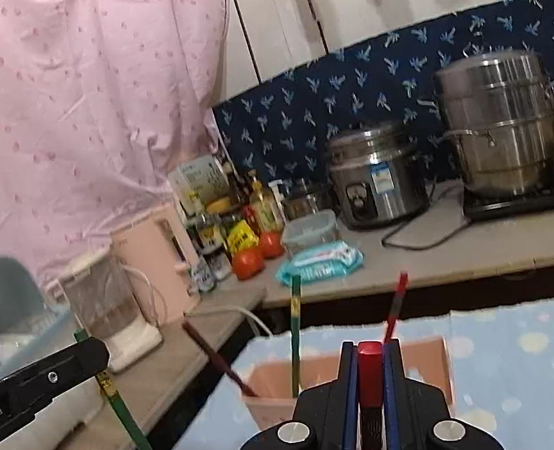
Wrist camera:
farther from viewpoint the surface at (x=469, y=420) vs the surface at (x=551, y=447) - the surface at (x=469, y=420)
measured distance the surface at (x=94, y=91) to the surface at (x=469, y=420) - 117.5 cm
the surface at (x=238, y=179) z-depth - 140.5 cm
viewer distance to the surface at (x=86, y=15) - 101.9 cm
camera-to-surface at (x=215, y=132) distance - 149.8 cm
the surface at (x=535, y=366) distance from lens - 39.4 cm
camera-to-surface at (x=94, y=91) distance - 103.2 cm
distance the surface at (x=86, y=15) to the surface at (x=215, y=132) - 68.1 cm
